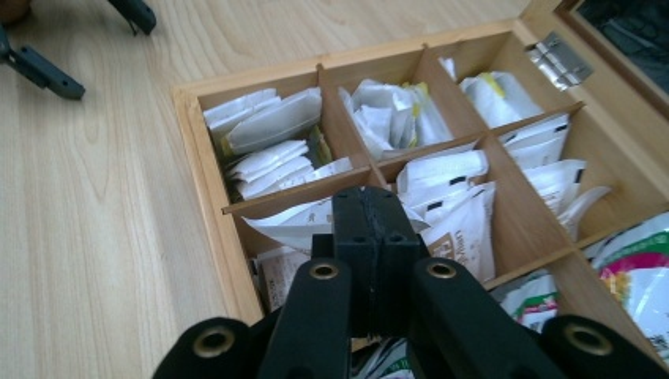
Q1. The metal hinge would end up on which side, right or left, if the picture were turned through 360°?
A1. right

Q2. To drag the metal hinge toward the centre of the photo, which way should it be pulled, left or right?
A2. left

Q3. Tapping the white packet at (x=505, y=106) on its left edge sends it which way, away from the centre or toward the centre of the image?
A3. away from the centre

